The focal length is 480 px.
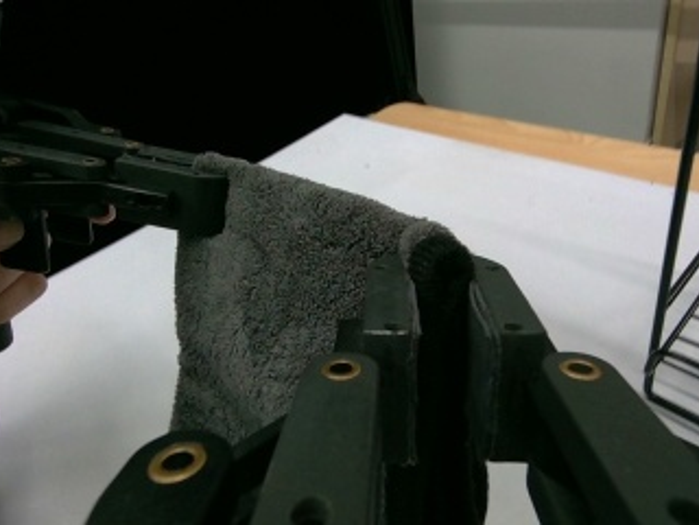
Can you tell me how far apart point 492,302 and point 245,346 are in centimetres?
9.9

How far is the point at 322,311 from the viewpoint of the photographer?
133 millimetres

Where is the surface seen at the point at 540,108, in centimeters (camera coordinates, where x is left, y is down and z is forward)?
(-64.5, -51.9, 154.2)

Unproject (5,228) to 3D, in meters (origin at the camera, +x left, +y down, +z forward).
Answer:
(0.125, -0.012, 0.183)

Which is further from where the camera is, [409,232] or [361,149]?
[361,149]

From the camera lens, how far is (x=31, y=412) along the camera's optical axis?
356 mm

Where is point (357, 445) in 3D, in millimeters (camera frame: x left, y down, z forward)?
(-1, 21, 54)

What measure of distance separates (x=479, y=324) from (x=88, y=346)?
0.394 metres

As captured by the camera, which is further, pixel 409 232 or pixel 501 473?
pixel 501 473

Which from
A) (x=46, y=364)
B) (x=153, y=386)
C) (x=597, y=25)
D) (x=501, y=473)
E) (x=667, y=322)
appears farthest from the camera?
(x=597, y=25)

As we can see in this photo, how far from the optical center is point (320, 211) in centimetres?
14.5

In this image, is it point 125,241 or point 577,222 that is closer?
point 577,222

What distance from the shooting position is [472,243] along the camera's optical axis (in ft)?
1.218

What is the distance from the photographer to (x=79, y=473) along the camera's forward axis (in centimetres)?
30.2

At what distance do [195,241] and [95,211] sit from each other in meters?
0.036

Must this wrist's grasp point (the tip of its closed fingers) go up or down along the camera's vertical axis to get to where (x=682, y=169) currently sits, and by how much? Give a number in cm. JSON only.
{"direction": "up", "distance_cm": 4.2}

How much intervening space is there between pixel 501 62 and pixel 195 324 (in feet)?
5.353

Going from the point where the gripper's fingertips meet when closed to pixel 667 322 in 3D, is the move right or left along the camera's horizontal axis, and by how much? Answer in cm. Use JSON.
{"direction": "right", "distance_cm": 17.1}

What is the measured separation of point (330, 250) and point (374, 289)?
1.84 inches

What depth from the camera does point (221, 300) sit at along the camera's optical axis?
17.5 cm

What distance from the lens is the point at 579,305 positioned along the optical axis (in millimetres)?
296

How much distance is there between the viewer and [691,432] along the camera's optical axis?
0.217 m

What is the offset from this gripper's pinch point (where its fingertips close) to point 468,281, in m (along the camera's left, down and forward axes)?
(-0.006, -0.005, -0.014)

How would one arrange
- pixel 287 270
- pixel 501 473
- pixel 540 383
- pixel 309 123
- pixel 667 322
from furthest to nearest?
pixel 309 123
pixel 667 322
pixel 501 473
pixel 287 270
pixel 540 383

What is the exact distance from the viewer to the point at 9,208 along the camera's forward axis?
0.167 metres

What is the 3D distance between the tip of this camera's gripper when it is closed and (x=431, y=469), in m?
0.038

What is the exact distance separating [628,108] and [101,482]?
1.563m
